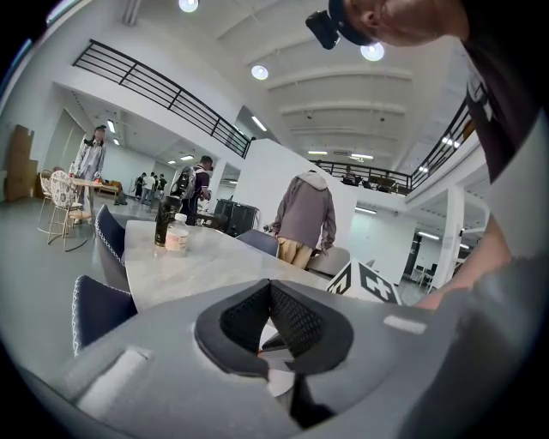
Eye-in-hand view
Looking at this photo, is the surface at 256,226 or the surface at 324,284 farther from where the picture was taken?
Answer: The surface at 256,226
Camera-to-surface at 287,163 range in m? Roughly is fine.
Answer: 3.6 m
What's the camera's distance to the surface at 255,148 in m? Roughly is fine.
Answer: 4.4 m
Can you tell how far the surface at 310,165 is from the camera in m? Roughly is fine.
Answer: 3.3 m
Find the depth of the surface at 316,113. Give it in m. Roughly is fine.
Answer: 4.6 m
How far would I have to move to get from the surface at 256,226 to the surface at 255,148 in a straight line in m? Roughly is fine.
Answer: 2.8 m
Give an estimate of the distance between the surface at 287,163 and the surface at 298,103. Give it in m. Roughly is fine.
Answer: 3.5 m
